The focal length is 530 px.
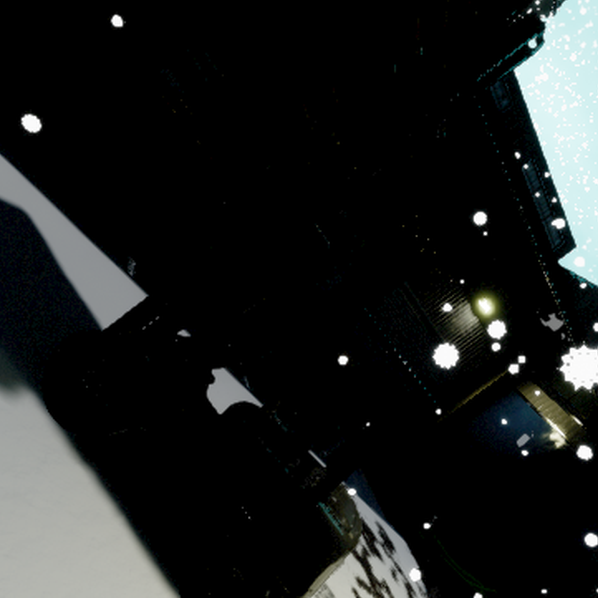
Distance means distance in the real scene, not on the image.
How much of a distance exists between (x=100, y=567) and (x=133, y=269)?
207 inches

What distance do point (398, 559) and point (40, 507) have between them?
8131mm

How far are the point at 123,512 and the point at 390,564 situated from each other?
6582 mm

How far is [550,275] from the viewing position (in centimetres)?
926

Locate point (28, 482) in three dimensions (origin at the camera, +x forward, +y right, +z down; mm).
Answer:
(3254, -1573, 1108)

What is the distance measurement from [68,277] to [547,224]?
1850 centimetres

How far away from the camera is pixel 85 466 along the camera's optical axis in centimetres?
382

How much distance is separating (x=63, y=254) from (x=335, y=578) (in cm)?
490

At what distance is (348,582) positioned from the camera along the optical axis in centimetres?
650

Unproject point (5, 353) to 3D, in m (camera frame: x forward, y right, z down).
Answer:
(3.99, -2.03, 0.42)

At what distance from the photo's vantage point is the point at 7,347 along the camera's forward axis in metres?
4.06

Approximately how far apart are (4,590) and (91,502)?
98 cm

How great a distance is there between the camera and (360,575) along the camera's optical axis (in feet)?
23.1

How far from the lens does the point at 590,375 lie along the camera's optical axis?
1822 millimetres

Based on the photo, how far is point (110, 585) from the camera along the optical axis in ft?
10.4

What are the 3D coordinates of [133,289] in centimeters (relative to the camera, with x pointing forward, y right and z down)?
(735, -212, -8)

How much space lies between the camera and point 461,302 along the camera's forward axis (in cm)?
1645

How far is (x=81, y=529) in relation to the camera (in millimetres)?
3336
